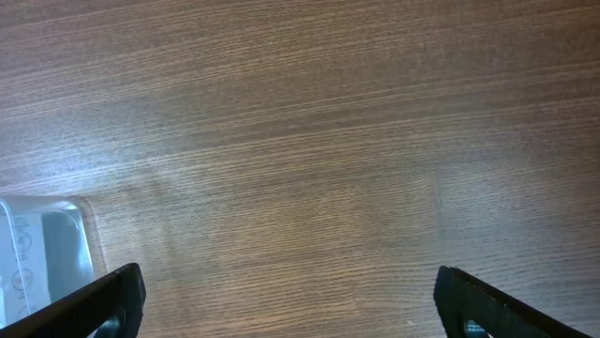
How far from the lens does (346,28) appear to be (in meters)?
0.255

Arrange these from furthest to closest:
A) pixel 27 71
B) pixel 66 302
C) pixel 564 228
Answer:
1. pixel 27 71
2. pixel 564 228
3. pixel 66 302

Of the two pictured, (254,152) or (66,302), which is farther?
(254,152)

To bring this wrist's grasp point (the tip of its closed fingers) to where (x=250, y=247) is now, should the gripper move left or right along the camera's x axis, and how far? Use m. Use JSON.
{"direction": "left", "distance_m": 0.037}

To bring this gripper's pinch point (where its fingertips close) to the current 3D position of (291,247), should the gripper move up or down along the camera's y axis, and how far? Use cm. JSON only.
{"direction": "down", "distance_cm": 2.9}

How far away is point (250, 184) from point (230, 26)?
135 millimetres

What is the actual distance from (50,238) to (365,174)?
26.5 cm

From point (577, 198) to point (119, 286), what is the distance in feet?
1.033

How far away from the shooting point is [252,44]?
0.256 meters

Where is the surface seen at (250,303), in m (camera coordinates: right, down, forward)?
(-0.037, 0.109, 0.243)

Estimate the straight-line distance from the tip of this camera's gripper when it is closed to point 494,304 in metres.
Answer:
0.052

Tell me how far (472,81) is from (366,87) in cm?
8.7

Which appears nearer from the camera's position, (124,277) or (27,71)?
(124,277)

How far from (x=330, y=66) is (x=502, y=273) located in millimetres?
216

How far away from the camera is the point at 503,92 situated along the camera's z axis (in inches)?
9.74

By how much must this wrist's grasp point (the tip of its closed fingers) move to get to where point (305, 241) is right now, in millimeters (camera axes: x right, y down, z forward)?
(7, 24, 150)

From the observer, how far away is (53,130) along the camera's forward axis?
0.841ft

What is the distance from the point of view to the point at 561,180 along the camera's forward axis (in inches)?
9.51

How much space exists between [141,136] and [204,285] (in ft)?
0.440

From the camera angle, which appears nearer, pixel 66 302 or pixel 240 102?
pixel 66 302

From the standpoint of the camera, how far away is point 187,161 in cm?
25.2

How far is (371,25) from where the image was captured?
25.4 cm

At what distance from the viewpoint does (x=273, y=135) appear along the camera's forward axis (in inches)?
9.87

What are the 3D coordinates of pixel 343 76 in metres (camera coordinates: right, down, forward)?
(0.038, -0.076, 0.252)

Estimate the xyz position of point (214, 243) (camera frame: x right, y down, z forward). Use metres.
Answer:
(-0.067, 0.061, 0.247)

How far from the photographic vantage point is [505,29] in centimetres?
25.1

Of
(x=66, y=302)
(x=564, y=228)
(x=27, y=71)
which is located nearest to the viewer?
(x=66, y=302)
